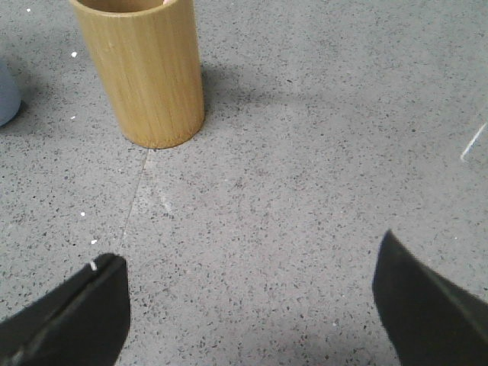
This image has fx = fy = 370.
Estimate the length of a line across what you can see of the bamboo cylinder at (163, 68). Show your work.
True size ≈ 7.5 cm
Opposite edges: (99, 75), (199, 65)
Size in pixels = √((199 − 99)² + (75 − 65)²) = 100 px
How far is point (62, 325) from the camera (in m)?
0.08
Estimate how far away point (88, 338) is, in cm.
9.1
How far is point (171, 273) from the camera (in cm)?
27.3
